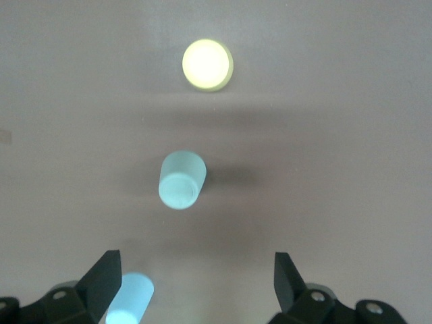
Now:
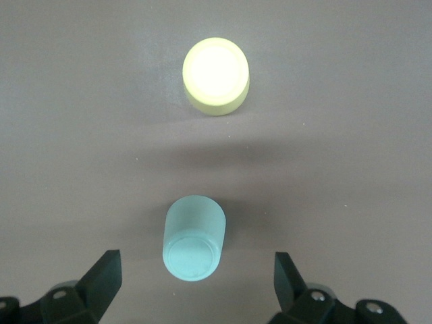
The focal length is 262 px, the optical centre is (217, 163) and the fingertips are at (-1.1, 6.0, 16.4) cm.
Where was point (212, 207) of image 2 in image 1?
[197, 160]
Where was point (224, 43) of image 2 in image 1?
[213, 44]
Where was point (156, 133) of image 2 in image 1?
[159, 101]
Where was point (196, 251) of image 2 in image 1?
[182, 189]
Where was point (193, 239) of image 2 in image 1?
[181, 181]
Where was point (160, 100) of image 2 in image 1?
[164, 75]
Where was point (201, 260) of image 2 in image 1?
[185, 195]
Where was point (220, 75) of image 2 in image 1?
[208, 67]
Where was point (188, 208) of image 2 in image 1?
[179, 159]
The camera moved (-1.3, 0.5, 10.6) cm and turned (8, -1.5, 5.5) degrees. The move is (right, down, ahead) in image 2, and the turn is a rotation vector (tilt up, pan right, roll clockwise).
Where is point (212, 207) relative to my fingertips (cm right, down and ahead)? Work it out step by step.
Match in image 1: (197, 160)
Lens distortion: small
Corrected for the turn = (197, 160) rotated by (-8, 1.5, -5.5) degrees = (205, 198)
Shift in y = 198 - 207 = -9 px, too small to triangulate
Depth by eye ≈ 30.7 cm
Right of the camera = (x - centre x) · depth / focal length = (212 - 217) · 30.7 / 262 = -0.6 cm
Down from the camera = (y - centre y) · depth / focal length = (207 - 163) · 30.7 / 262 = 5.2 cm
From the fingertips = (right, down, depth) - fingertips = (-0.6, 5.2, 30.7) - (-1.1, 6.0, 16.4) = (0.5, -0.8, 14.3) cm
Would the fingertips close on that exact spot? no
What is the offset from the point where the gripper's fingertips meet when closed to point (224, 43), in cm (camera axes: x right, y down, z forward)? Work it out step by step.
Match in image 1: (213, 44)
Lens distortion: small
Corrected for the turn = (213, 44) rotated by (-8, 1.5, -5.5) degrees = (211, 86)
Shift in y = 86 - 43 = 43 px
Pixels from centre = 86 - 163 = -77 px
Depth = (focal length · move down - pixels from centre · move ahead) / shift = (262 · 0.5 - (-77) · 10.6) / 43 = (131 - (-816.2)) / 43 = 947.2 / 43 = 22.0 cm
Right of the camera = (x - centre x) · depth / focal length = (224 - 217) · 22.0 / 262 = 0.6 cm
Down from the camera = (y - centre y) · depth / focal length = (43 - 163) · 22.0 / 262 = -10.1 cm
From the fingertips = (right, down, depth) - fingertips = (0.6, -10.1, 22.0) - (-1.1, 6.0, 16.4) = (1.7, -16.1, 5.6) cm
Would the fingertips close on that exact spot? no
